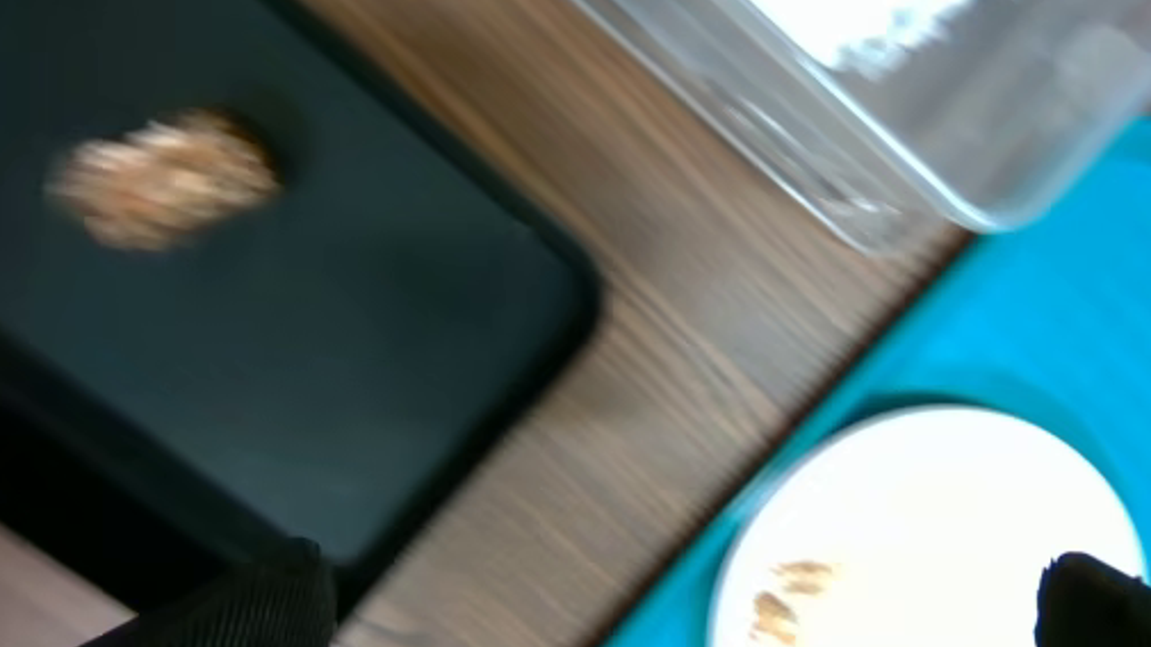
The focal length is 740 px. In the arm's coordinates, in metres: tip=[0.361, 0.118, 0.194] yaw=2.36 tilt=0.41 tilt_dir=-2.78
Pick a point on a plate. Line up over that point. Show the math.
Plate: pixel (905, 534)
Going straight down, the gripper lands at: (593, 363)
Gap right in the picture ≈ 0.131 m
Gap up in the picture ≈ -0.073 m
Picture right, in the arm's axes = (cos(yaw), sin(yaw)) = (cos(2.36), sin(2.36)) = (-0.710, 0.704)
Picture up, in the arm's axes = (-sin(yaw), cos(yaw)) = (-0.704, -0.710)
Move = gap right × picture right + gap up × picture up = 0.131 × (-0.710, 0.704) + (-0.073) × (-0.704, -0.710) = (-0.042, 0.144) m
New position = tip + move = (0.361, 0.118) + (-0.042, 0.144) = (0.319, 0.262) m
Length of the move = √((-0.042)² + 0.144²) = 0.150 m
Lined up already (within 0.02 m)? 0.150 ≥ 0.02, so no
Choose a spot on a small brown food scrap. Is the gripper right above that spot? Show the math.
Small brown food scrap: pixel (156, 183)
Going straight down, the gripper lands at: (593, 363)
Gap right in the picture ≈ -0.144 m
Gap up in the picture ≈ 0.066 m
Picture right, in the arm's axes = (cos(yaw), sin(yaw)) = (cos(2.36), sin(2.36)) = (-0.710, 0.704)
Picture up, in the arm's axes = (-sin(yaw), cos(yaw)) = (-0.704, -0.710)
Move = gap right × picture right + gap up × picture up = -0.144 × (-0.710, 0.704) + 0.066 × (-0.704, -0.710) = (0.056, -0.148) m
New position = tip + move = (0.361, 0.118) + (0.056, -0.148) = (0.417, -0.030) m
Length of the move = √(0.056² + (-0.148)²) = 0.158 m
Lined up (within 0.02 m)? 0.158 ≥ 0.02, so no
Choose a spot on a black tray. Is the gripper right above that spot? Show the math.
Black tray: pixel (233, 392)
Going straight down, the gripper lands at: (593, 363)
Gap right in the picture ≈ -0.132 m
Gap up in the picture ≈ -0.009 m
Picture right, in the arm's axes = (cos(yaw), sin(yaw)) = (cos(2.36), sin(2.36)) = (-0.710, 0.704)
Picture up, in the arm's axes = (-sin(yaw), cos(yaw)) = (-0.704, -0.710)
Move = gap right × picture right + gap up × picture up = -0.132 × (-0.710, 0.704) + (-0.009) × (-0.704, -0.710) = (0.100, -0.087) m
New position = tip + move = (0.361, 0.118) + (0.100, -0.087) = (0.461, 0.031) m
Length of the move = √(0.100² + (-0.087)²) = 0.133 m
Lined up (within 0.02 m)? 0.133 ≥ 0.02, so no
